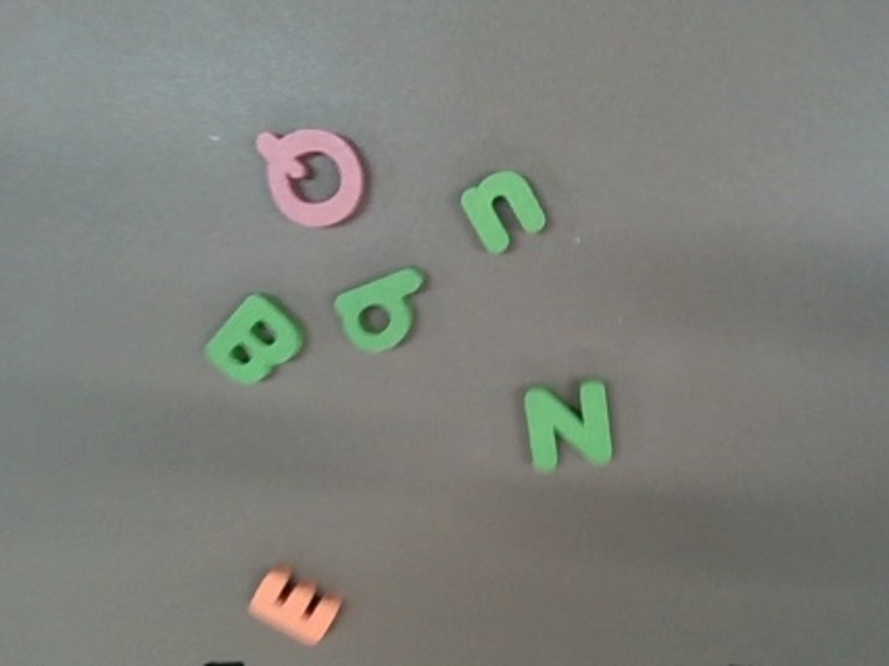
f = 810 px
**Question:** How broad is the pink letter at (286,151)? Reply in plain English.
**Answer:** Close to 0.033 metres.

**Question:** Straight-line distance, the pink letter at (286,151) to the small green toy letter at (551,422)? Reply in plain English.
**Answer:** Looks like 0.133 metres.

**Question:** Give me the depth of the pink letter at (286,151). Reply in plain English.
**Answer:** The camera is 0.276 metres from the pink letter at (286,151).

